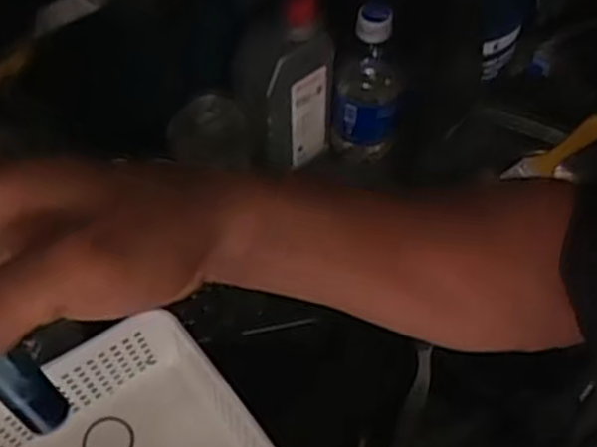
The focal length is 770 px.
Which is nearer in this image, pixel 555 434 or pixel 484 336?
pixel 484 336

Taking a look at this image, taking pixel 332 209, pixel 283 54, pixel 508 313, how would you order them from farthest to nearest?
pixel 283 54 → pixel 508 313 → pixel 332 209

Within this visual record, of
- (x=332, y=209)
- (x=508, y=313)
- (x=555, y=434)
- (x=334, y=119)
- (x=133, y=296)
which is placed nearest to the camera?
(x=133, y=296)

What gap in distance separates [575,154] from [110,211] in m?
0.59

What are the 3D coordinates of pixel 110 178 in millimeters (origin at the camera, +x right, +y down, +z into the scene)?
(-65, -15, 272)

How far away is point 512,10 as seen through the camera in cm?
81.2

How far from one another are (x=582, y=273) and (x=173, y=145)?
393 mm

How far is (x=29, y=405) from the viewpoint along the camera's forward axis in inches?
12.39

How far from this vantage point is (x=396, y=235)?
1.145 feet

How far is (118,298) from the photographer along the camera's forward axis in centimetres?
25.3

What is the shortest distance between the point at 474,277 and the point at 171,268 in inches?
6.13

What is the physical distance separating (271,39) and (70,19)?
0.18m

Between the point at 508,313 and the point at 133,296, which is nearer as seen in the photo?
the point at 133,296

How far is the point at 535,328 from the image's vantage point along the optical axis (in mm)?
400

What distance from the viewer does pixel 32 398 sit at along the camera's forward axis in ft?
1.03

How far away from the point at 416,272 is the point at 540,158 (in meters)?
0.44

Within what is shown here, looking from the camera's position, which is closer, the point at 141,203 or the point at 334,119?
the point at 141,203

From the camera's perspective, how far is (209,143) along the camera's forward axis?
695 millimetres

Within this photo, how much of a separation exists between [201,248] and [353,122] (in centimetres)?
46.5

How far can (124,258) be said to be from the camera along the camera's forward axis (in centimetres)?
25.6

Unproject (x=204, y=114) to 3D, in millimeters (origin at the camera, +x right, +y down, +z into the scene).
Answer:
(-84, -95, 706)

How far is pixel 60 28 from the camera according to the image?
535mm

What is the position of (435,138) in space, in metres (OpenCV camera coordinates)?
(0.128, -0.078, 0.741)
